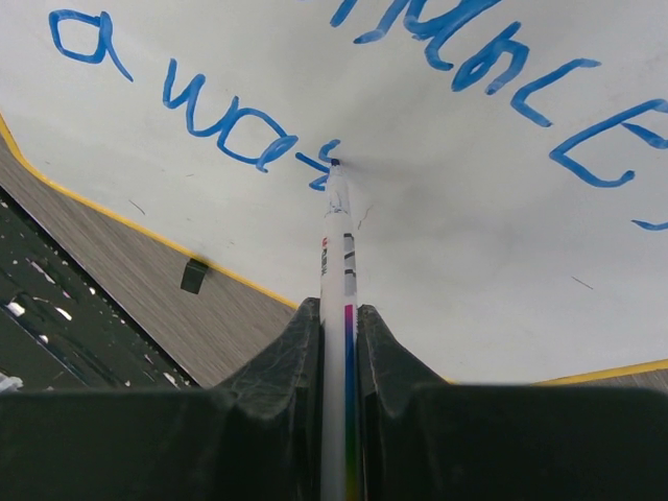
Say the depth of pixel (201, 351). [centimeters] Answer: 35.6 centimeters.
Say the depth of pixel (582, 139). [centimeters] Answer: 12.2 centimeters.
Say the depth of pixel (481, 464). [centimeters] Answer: 3.1 centimeters.
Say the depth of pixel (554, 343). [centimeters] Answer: 22.2 centimeters.
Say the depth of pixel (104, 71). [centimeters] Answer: 17.8 centimeters.
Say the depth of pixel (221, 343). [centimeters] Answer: 35.5 centimeters.
